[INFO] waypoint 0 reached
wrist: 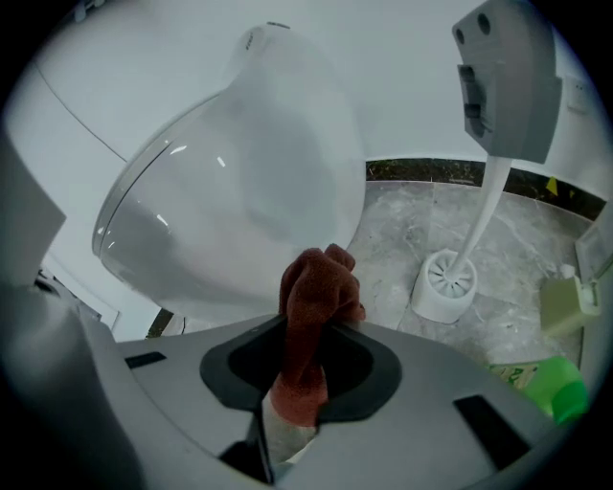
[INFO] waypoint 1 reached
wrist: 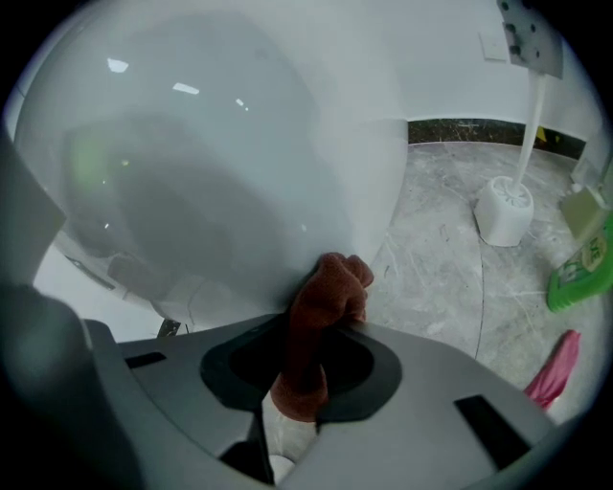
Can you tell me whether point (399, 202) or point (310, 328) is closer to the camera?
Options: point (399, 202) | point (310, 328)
point (310, 328)
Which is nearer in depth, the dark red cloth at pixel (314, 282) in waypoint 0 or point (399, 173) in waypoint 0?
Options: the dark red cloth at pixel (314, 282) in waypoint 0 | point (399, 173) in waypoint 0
the dark red cloth at pixel (314, 282) in waypoint 0
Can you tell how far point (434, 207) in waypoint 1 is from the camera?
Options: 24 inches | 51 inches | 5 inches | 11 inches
11 inches
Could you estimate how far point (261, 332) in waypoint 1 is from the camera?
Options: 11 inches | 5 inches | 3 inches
3 inches
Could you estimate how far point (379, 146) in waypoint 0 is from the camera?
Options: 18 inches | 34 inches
18 inches
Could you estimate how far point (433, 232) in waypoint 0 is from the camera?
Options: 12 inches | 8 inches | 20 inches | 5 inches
12 inches
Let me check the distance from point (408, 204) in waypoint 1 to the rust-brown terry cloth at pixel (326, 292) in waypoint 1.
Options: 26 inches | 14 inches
14 inches
